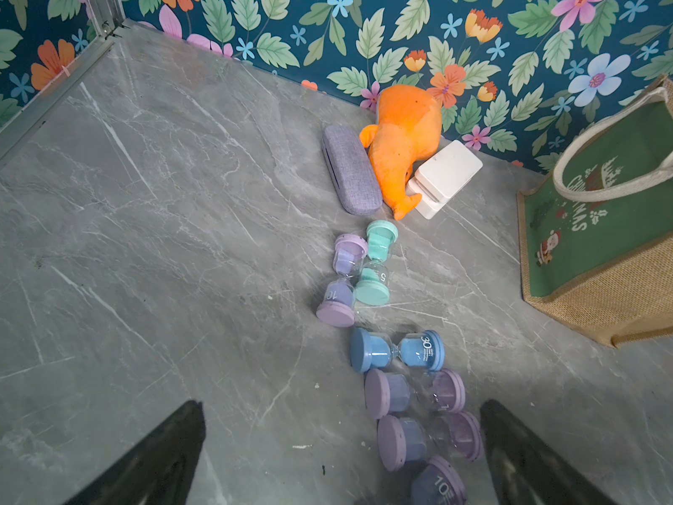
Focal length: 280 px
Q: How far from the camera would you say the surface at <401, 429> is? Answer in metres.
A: About 0.266 metres.
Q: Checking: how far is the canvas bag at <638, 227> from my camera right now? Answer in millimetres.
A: About 317 millimetres.
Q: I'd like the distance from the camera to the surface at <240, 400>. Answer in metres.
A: About 0.274 metres.
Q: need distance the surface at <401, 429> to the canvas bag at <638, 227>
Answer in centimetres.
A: About 34.8 centimetres.
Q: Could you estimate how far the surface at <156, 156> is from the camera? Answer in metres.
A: About 0.370 metres.
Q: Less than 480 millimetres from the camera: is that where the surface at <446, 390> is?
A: Yep.
